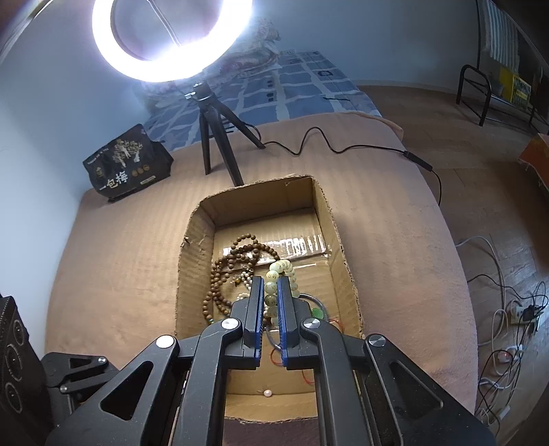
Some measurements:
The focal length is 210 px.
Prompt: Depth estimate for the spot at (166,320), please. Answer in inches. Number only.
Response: 10.2

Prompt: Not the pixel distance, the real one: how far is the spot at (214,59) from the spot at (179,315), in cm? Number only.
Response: 31.7

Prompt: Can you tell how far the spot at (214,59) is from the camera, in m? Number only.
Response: 0.206

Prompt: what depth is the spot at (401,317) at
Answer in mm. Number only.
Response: 195

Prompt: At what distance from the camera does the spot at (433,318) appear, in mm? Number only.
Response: 180

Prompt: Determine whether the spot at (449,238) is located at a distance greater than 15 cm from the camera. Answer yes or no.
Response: yes

